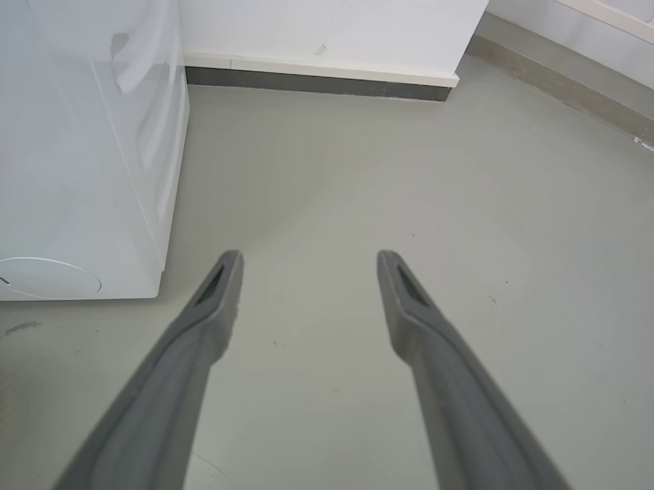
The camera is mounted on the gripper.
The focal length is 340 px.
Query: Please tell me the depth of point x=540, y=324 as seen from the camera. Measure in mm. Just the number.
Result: 579
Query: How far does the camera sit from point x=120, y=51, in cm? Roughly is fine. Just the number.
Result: 31
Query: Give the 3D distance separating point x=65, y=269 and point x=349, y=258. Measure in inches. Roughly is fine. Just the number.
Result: 16
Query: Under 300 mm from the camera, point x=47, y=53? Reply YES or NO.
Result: YES
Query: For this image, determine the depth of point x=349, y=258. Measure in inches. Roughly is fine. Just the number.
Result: 23
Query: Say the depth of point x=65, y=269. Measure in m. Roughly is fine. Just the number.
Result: 0.36
